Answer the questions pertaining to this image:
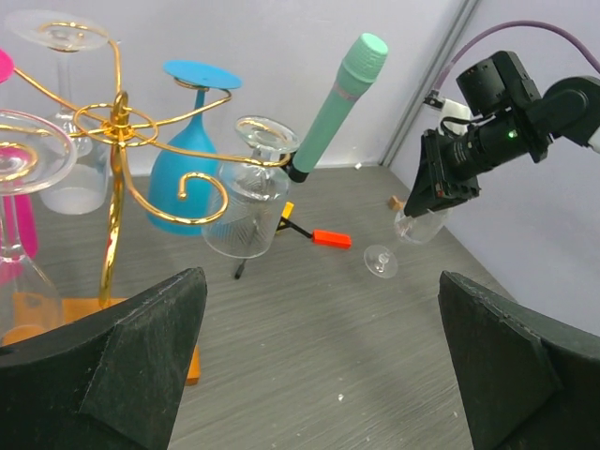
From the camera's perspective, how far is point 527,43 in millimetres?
801

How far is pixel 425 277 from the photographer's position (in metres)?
0.810

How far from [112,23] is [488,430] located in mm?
689

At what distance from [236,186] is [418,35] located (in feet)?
2.484

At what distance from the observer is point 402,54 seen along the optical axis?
91.3 centimetres

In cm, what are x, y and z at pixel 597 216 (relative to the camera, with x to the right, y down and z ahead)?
(56.9, -1.7, 72.9)

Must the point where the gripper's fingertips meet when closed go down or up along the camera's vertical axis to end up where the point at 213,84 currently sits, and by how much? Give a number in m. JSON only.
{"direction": "up", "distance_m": 0.149}

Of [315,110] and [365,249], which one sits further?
[315,110]

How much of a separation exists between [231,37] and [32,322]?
22.17 inches

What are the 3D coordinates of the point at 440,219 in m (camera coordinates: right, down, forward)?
(0.211, -0.008, 0.595)

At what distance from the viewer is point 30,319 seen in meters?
0.293

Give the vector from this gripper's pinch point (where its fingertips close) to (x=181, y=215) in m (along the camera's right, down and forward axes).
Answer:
(-0.132, -0.029, 0.289)

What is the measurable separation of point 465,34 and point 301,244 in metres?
0.628

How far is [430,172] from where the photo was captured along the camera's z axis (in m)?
0.539

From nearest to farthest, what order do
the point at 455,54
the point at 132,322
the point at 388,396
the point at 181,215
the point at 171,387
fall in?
the point at 132,322, the point at 171,387, the point at 181,215, the point at 388,396, the point at 455,54

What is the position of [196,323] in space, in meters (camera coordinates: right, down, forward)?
(-0.035, 0.034, 0.141)

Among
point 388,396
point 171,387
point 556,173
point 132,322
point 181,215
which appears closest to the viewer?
point 132,322

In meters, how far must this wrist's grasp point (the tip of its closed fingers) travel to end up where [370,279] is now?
0.622

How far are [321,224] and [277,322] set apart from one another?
0.900 ft

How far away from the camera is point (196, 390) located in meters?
0.504

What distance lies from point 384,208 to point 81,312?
0.665 meters

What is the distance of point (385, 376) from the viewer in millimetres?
602

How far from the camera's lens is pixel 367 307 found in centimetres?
69.5

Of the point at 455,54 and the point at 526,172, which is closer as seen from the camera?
the point at 526,172

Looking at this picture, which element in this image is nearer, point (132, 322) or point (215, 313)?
point (132, 322)

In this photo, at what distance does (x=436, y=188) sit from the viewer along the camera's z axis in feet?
1.731

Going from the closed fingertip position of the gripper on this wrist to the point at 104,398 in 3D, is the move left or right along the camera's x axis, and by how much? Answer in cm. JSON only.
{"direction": "left", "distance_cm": 4.7}
